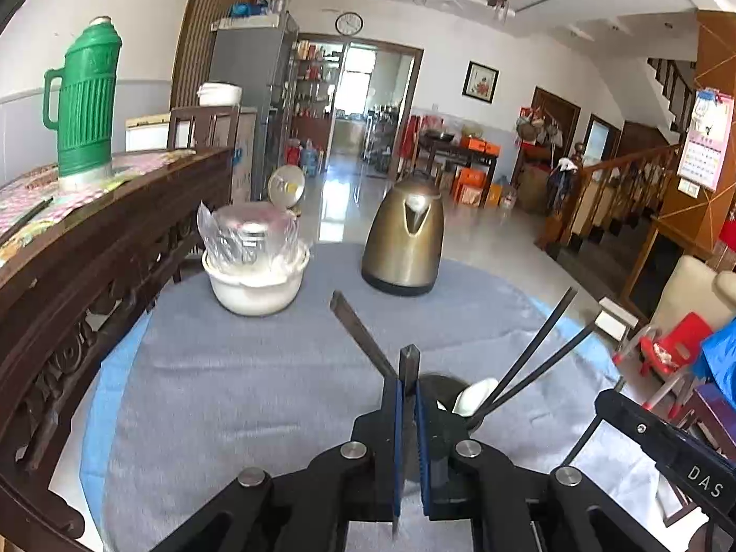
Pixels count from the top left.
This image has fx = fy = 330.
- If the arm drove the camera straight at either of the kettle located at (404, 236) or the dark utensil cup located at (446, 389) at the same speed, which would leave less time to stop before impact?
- the dark utensil cup
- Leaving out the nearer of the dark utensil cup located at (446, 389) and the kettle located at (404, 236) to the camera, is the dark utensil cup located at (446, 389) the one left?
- no
